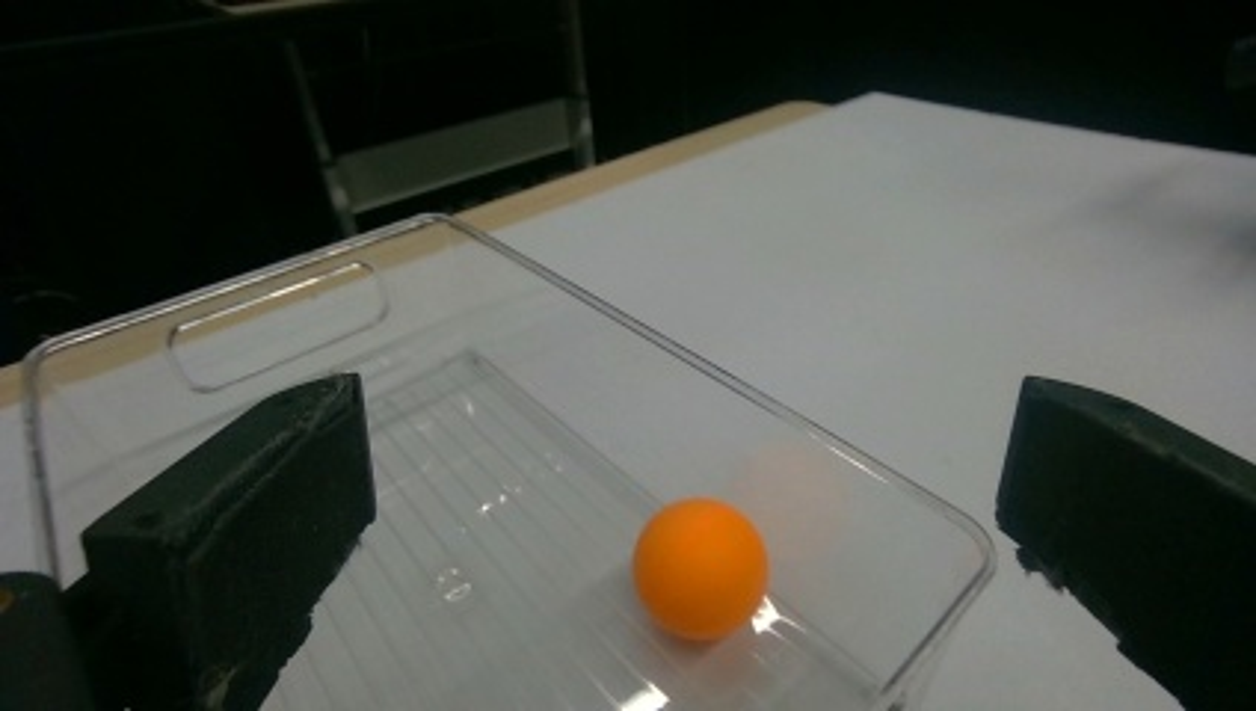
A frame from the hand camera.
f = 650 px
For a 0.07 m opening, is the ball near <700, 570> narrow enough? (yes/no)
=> yes
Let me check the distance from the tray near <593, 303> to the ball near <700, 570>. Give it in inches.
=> 3.8 in
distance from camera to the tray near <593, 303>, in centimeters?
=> 22.4 cm
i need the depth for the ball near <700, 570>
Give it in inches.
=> 7.1 in
